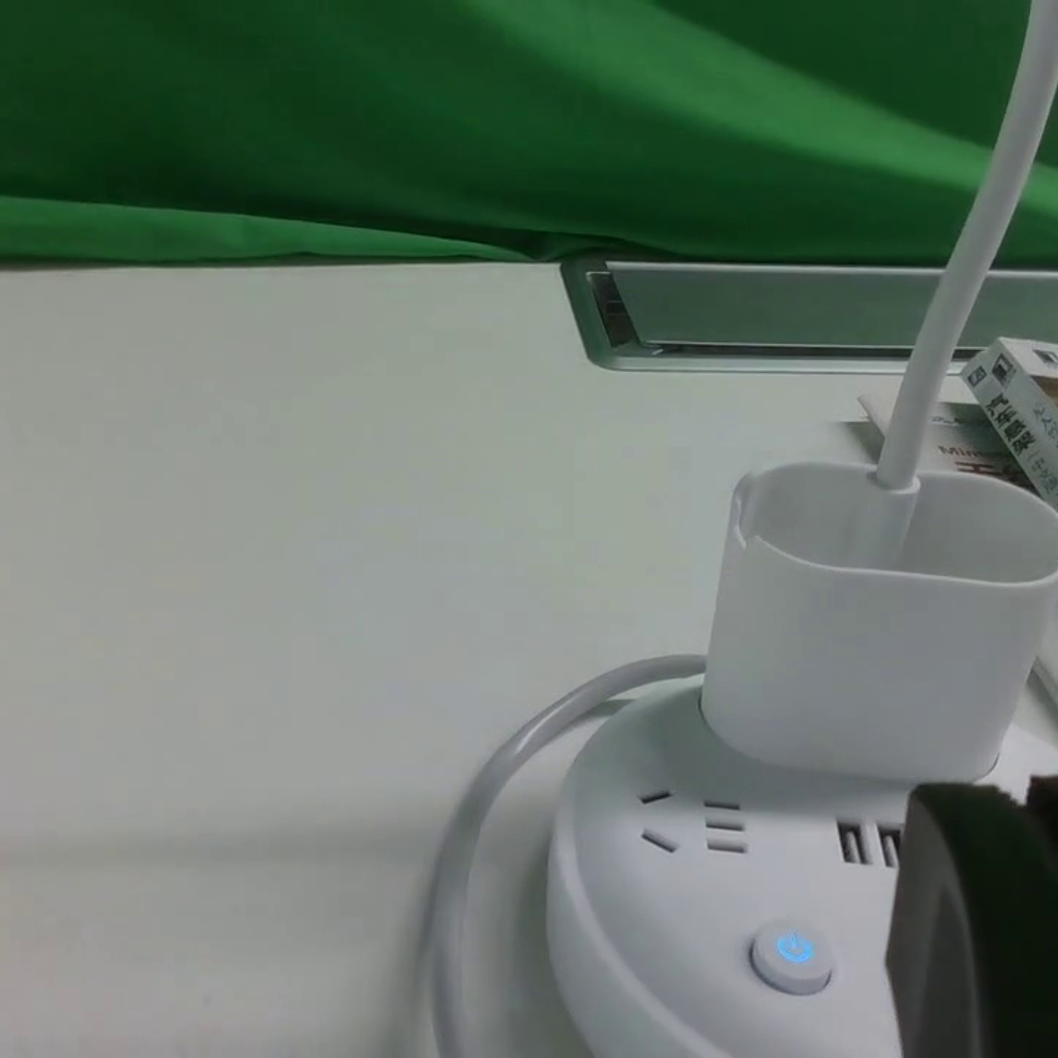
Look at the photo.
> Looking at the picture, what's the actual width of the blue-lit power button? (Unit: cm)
Roughly 1.6 cm
